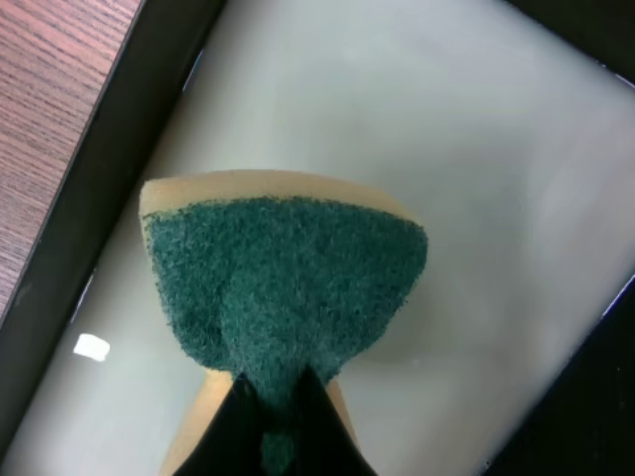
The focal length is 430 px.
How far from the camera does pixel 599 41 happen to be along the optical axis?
0.461 ft

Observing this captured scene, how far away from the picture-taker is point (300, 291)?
8.6cm

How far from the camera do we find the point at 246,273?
84 mm

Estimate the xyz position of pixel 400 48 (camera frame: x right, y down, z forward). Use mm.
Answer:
(27, -62, 143)

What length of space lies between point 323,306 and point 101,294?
0.102 meters

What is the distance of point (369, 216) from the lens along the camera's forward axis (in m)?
0.089

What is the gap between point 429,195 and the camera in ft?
0.505

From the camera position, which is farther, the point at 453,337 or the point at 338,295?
the point at 453,337

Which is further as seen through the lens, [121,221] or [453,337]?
[453,337]

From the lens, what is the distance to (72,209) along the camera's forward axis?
112mm

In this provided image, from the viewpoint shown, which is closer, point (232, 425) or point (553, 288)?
point (232, 425)

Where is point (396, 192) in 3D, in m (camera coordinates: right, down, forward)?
(0.027, -0.016, 0.153)

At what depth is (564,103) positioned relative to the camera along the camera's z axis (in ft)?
0.495

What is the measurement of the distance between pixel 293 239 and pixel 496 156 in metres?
0.099

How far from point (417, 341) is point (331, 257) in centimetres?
9.3

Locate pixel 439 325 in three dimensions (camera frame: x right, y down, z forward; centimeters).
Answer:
(4.5, 3.3, 16.5)

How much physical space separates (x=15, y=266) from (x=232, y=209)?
117mm

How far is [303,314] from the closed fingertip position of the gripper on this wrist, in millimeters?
21

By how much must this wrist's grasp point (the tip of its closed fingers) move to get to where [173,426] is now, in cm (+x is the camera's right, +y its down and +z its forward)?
(-4.8, 4.1, 7.1)

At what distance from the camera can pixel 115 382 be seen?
15.9 centimetres

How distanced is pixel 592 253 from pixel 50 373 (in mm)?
206

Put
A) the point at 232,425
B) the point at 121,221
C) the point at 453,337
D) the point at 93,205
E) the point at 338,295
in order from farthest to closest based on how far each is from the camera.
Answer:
the point at 453,337 → the point at 121,221 → the point at 93,205 → the point at 338,295 → the point at 232,425

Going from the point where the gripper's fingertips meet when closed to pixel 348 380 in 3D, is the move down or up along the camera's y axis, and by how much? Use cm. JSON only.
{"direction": "down", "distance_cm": 2.1}

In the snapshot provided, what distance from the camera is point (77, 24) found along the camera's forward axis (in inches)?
5.29

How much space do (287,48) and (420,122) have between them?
0.166 ft

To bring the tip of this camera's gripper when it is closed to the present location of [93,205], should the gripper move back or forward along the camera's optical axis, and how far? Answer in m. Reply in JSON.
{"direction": "forward", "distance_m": 0.029}

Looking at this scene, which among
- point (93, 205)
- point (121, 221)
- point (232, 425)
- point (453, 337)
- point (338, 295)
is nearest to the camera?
point (232, 425)
